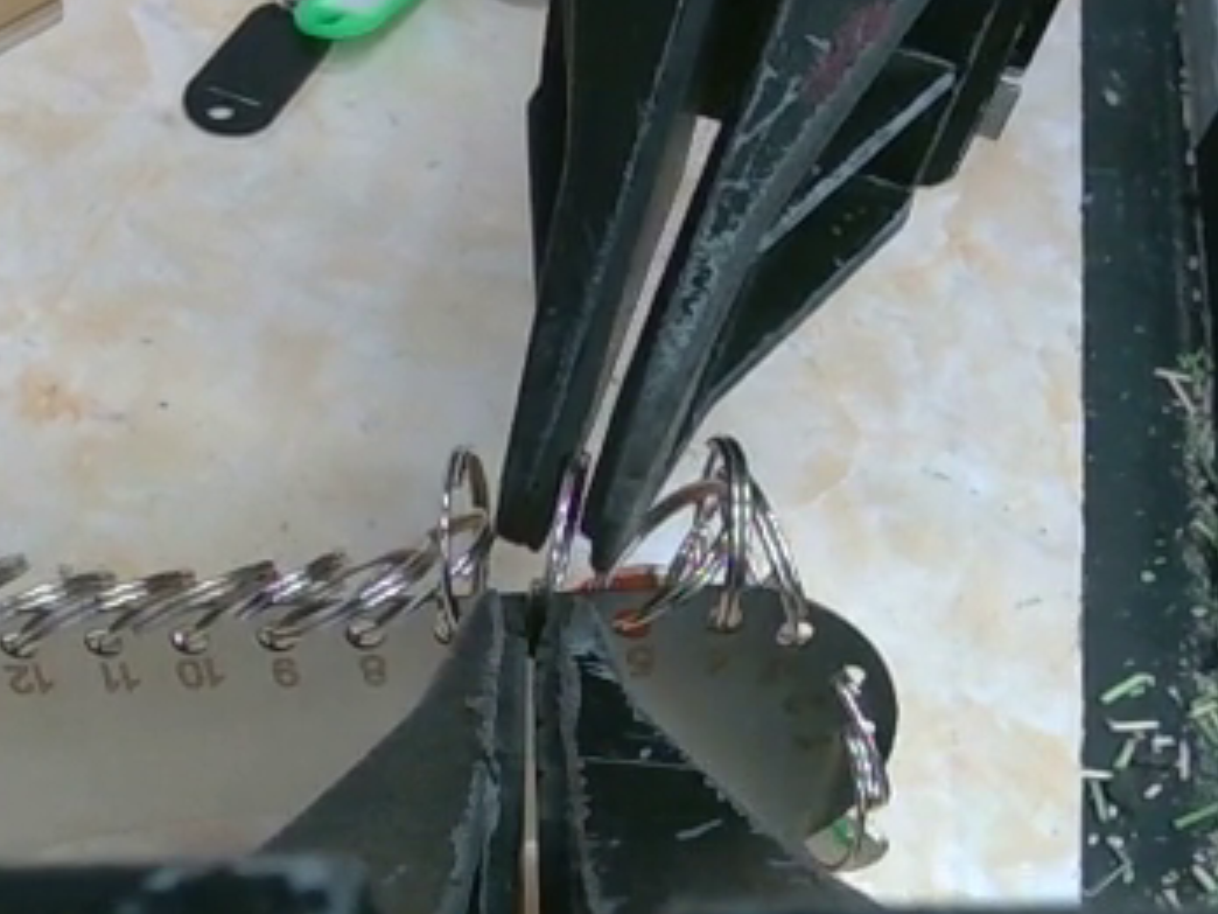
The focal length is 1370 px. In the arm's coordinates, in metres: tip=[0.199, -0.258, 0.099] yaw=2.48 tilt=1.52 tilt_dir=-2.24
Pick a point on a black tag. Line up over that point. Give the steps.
Black tag: pixel (267, 61)
Where the gripper would land: (496, 908)
Error right in the picture ≈ -0.060 m
Error up in the picture ≈ 0.197 m
Picture right, in the arm's axes = (cos(yaw), sin(yaw)) = (cos(2.48), sin(2.48)) = (-0.789, 0.614)
Picture up, in the arm's axes = (-sin(yaw), cos(yaw)) = (-0.614, -0.789)
Move = error right × picture right + error up × picture up = -0.060 × (-0.789, 0.614) + 0.197 × (-0.614, -0.789) = (-0.074, -0.192) m
Target = tip + move = (0.199, -0.258) + (-0.074, -0.192) = (0.125, -0.450) m
Distance to move = √((-0.074)² + (-0.192)²) = 0.206 m
Lined up before the move (within 0.02 m)? 0.206 ≥ 0.02, so no
